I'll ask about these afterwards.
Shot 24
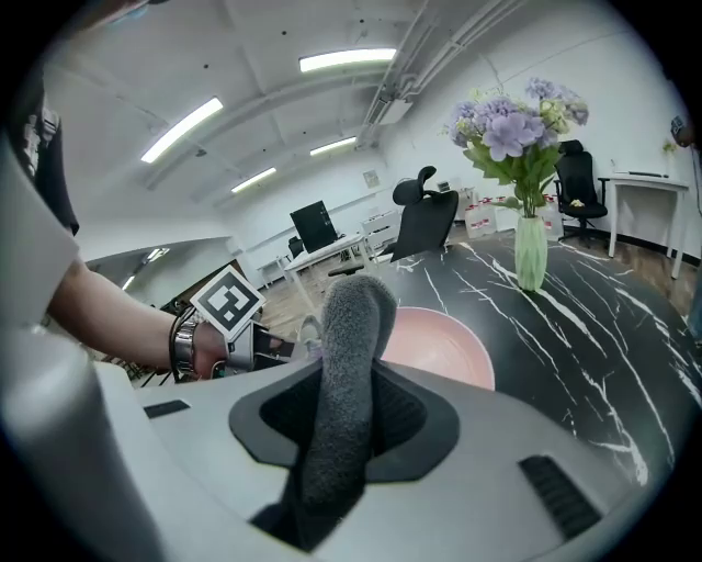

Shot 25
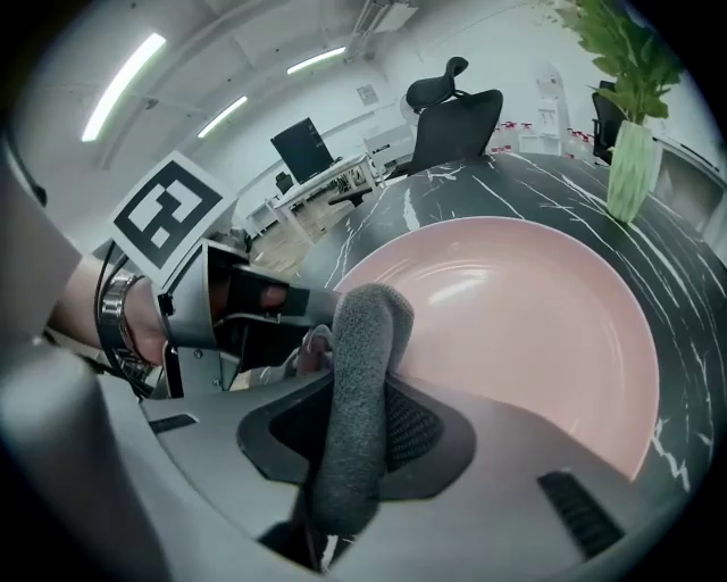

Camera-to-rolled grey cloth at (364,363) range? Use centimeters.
9
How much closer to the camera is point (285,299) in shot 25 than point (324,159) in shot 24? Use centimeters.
425
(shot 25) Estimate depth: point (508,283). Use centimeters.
12
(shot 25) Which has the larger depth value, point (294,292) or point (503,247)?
point (503,247)
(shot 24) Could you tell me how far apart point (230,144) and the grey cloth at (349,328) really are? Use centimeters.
423
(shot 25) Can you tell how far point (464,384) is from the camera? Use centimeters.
10
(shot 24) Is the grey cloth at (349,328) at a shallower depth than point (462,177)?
yes
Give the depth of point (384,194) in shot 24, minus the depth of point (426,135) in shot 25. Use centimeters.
430
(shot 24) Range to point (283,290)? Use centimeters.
413
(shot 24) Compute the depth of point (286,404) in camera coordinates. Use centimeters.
6
